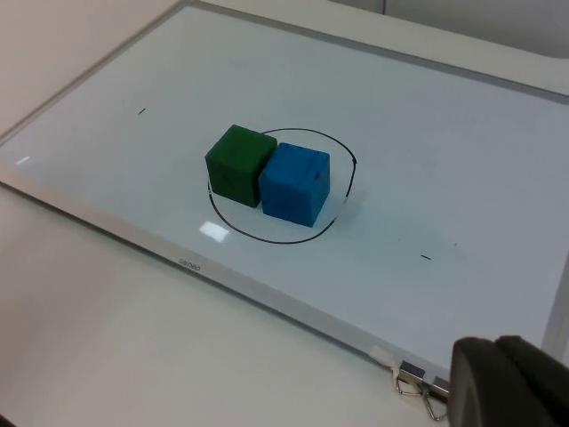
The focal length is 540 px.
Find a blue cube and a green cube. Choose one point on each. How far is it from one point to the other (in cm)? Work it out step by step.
Blue cube: pixel (295, 177), depth ~ 47.3 cm
Green cube: pixel (236, 160), depth ~ 49.2 cm
Offset across the image ~ 5.6 cm
Depth offset = 49.2 - 47.3 = 1.9 cm
Distance = sqrt(offset across the image**2 + depth offset**2) = sqrt(5.6**2 + 1.9**2) = 5.9 cm
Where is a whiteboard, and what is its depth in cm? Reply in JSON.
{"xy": [443, 249], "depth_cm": 48.0}
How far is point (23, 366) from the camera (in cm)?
42.7
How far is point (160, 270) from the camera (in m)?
0.482
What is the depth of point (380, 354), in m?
0.419
